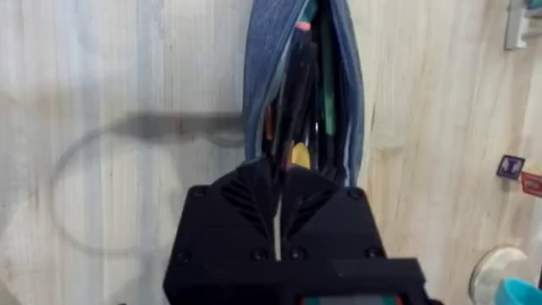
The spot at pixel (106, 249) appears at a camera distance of 303 millimetres.
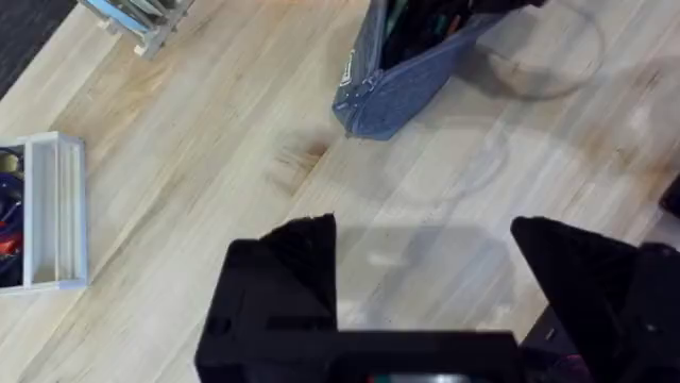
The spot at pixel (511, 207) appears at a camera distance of 417 millimetres.
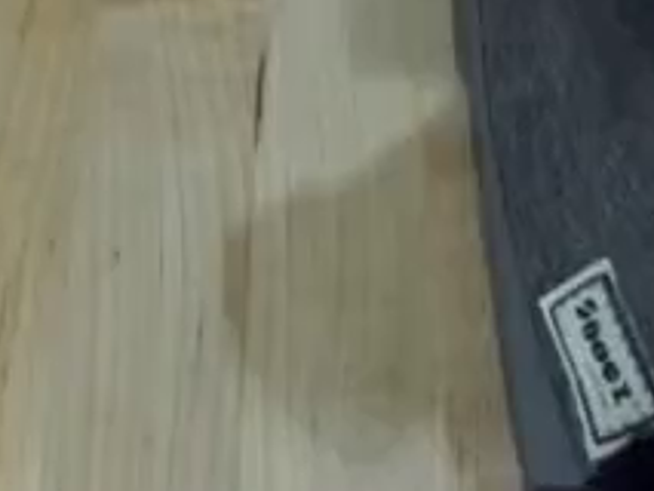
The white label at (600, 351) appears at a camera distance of 206 millimetres.
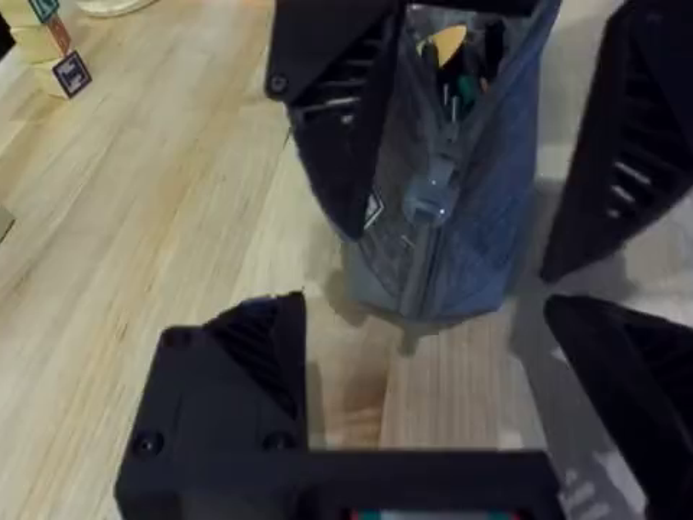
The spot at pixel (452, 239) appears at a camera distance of 221 millimetres.
